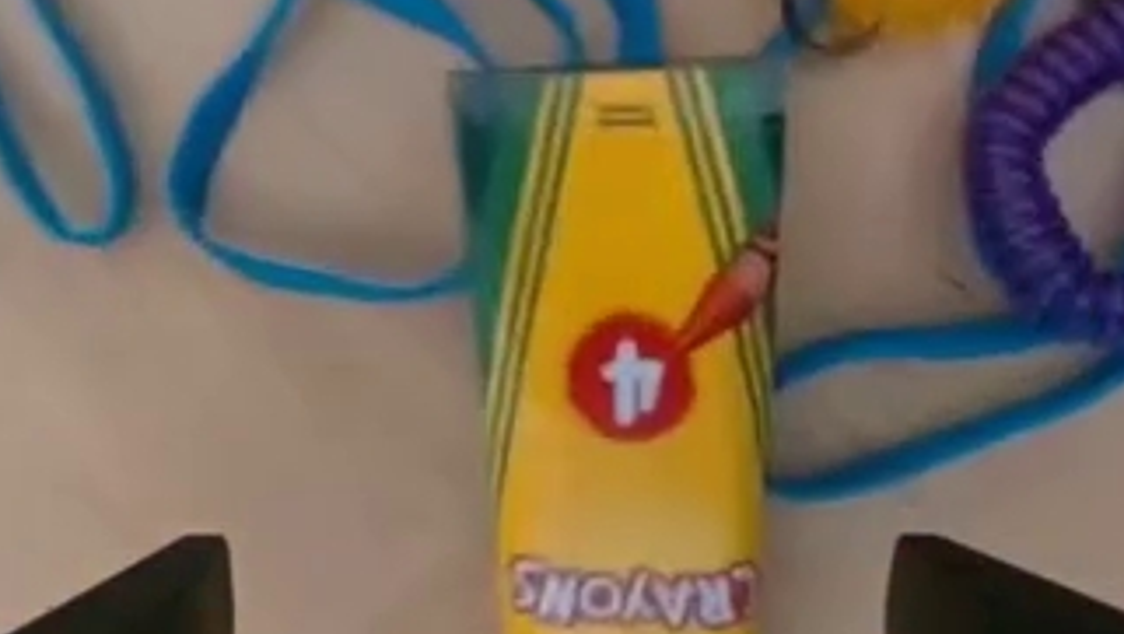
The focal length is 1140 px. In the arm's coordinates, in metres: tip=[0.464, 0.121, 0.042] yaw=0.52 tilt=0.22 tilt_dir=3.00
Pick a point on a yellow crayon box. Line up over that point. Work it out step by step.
Yellow crayon box: at (632, 418)
Going straight down, the gripper lands at: (600, 497)
Offset right in the image ≈ 0.003 m
Offset up in the image ≈ 0.011 m
Image right, in the arm's axes = (cos(yaw), sin(yaw)) = (cos(0.52), sin(0.52)) = (0.868, 0.497)
Image up, in the arm's axes = (-sin(yaw), cos(yaw)) = (-0.497, 0.868)
Move = offset right × image right + offset up × image up = 0.003 × (0.868, 0.497) + 0.011 × (-0.497, 0.868) = (-0.003, 0.011) m
Goal = tip + move = (0.464, 0.121) + (-0.003, 0.011) = (0.461, 0.132) m
Length of the move = √((-0.003)² + 0.011²) = 0.011 m
Already lined up (within 0.02 m)? 0.011 < 0.02, so yes
